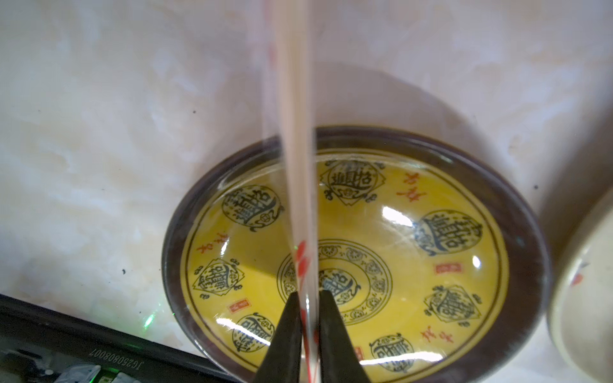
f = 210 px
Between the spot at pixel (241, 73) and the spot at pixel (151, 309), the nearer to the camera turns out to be the spot at pixel (241, 73).
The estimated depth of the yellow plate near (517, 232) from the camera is 7.2 cm.
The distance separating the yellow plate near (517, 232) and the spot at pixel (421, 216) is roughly 2.9 cm.
